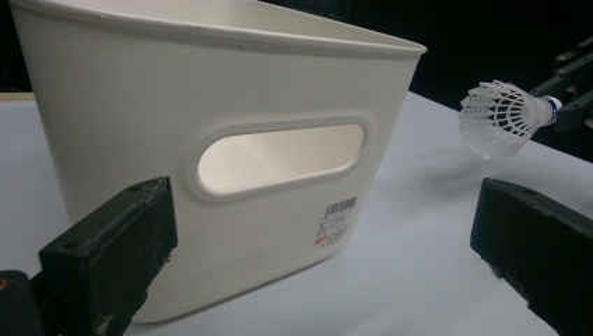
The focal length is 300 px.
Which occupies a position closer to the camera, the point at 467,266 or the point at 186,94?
the point at 186,94

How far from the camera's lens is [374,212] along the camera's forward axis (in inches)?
11.34

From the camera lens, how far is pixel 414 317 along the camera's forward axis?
0.645 ft

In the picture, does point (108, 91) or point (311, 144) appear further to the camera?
point (311, 144)

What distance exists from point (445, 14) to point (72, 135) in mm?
979

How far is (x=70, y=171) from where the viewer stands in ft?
0.381

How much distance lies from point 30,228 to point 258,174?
17.8 centimetres

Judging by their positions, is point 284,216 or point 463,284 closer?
point 284,216

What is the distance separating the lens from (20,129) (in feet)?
1.044

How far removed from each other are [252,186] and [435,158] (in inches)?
13.71

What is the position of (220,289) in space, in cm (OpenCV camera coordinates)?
(-4.4, 6.9, 17.4)

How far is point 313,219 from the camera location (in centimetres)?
18.7

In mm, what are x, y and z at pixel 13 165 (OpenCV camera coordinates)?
(-251, -2, 267)

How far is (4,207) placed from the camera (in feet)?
0.734

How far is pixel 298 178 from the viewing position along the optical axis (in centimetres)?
15.9

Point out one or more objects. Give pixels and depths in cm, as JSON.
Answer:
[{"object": "small barcode sticker", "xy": [336, 223], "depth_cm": 20.2}]

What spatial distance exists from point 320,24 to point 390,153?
221 millimetres

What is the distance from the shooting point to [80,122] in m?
0.104
